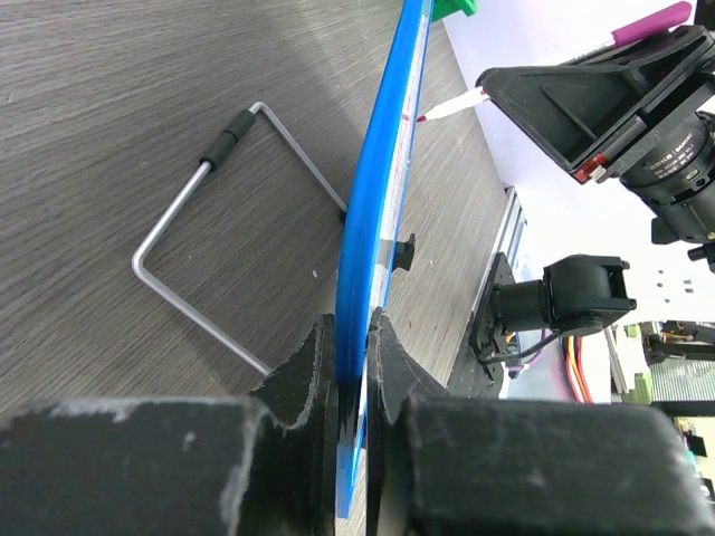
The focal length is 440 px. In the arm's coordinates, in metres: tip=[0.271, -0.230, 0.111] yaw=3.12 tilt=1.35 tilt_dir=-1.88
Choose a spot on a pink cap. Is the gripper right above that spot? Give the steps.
Pink cap: at (629, 32)
Where the gripper would land: (184, 352)
Gap right in the picture: about 0.146 m
Gap up in the picture: about 0.190 m
Picture right, in the arm's axes = (cos(yaw), sin(yaw)) = (cos(3.12), sin(3.12)) = (-1.000, 0.022)
Picture up, in the arm's axes = (-sin(yaw), cos(yaw)) = (-0.022, -1.000)
Move = gap right * picture right + gap up * picture up = 0.146 * (-1.000, 0.022) + 0.190 * (-0.022, -1.000) = (-0.150, -0.187) m
Goal = tip + move = (0.271, -0.230) + (-0.150, -0.187) = (0.121, -0.417) m
Length of the move = sqrt((-0.150)^2 + (-0.187)^2) = 0.240 m
Lined up (within 0.02 m)? 0.240 >= 0.02, so no
